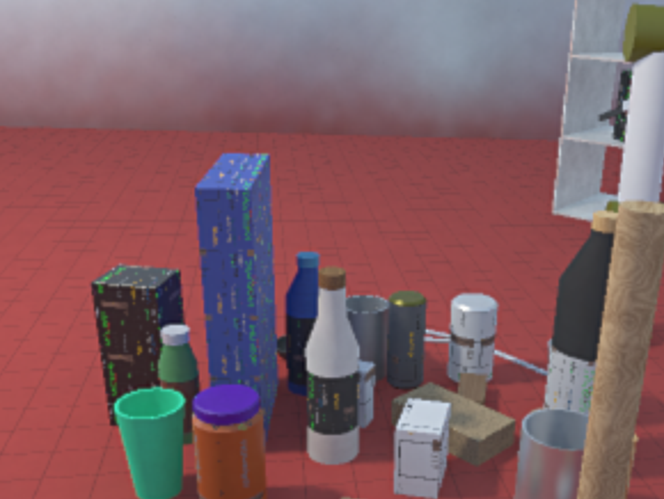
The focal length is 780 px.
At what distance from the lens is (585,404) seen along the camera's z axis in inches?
33.10

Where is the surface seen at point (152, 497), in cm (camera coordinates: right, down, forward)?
(-19.1, 26.6, 85.7)

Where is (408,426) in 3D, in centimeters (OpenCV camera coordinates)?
(8.1, 19.2, 83.5)

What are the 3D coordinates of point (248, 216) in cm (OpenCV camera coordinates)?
(-8.5, -3.3, 86.0)

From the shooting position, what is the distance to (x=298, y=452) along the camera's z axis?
0.95 metres

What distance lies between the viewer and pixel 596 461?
381mm

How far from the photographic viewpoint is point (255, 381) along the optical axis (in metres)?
0.92

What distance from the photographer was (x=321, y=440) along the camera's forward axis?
0.91m

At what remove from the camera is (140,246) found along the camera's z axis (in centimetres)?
174.0

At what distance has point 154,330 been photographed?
3.161 ft

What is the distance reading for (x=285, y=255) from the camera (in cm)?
169.2

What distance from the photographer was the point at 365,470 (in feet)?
2.97
